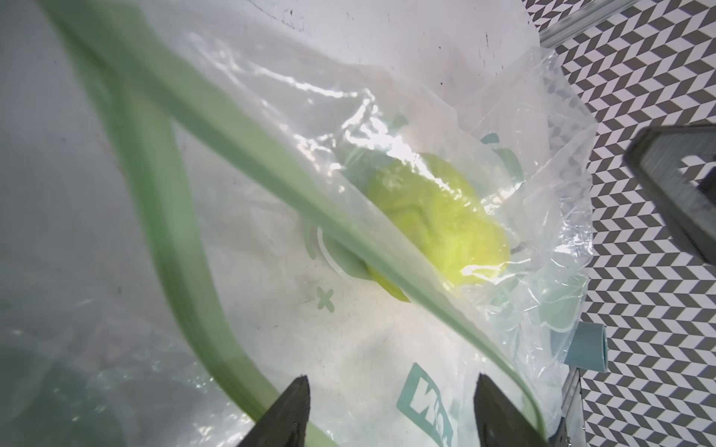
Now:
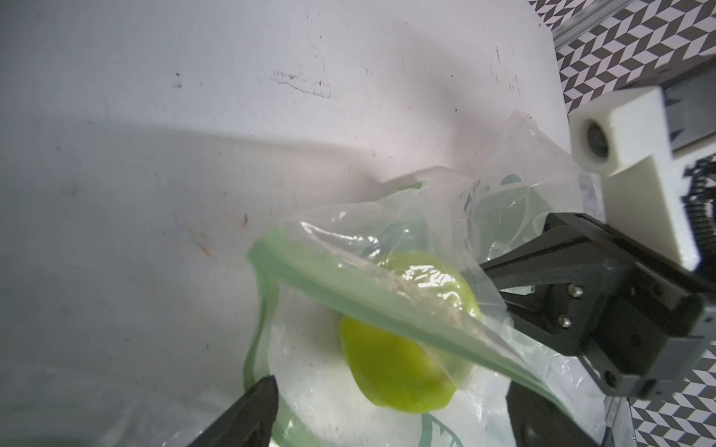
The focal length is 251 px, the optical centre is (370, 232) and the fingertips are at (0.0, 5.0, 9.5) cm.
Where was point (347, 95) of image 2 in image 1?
[323, 37]
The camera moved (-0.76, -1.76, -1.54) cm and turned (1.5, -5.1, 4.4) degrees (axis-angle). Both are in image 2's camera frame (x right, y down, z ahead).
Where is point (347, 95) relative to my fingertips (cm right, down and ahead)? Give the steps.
Same point in image 1: (323, 37)
Lens distortion: small
Corrected for the turn = (323, 37) rotated by (-1.5, 5.1, -4.4) degrees = (332, 53)
Parallax in y = 53 - 95 = -42 px
Pixels from centre = 53 - 232 = -179 px
Depth = (focal length * move down - pixels from centre * move ahead) / parallax = (251 * (-1.76) - (-179) * (-1.54)) / (-42) = (-441.76 - 275.66) / (-42) = -717.42 / (-42) = 17.1 cm
Right of the camera ≈ -1.6 cm
Down from the camera ≈ -8.8 cm
From the fingertips = (right, down, depth) - fingertips = (-1.6, -8.8, 17.1) - (0.0, 5.0, 9.5) = (-1.6, -13.8, 7.6) cm
Is that point where the fingertips would close? no
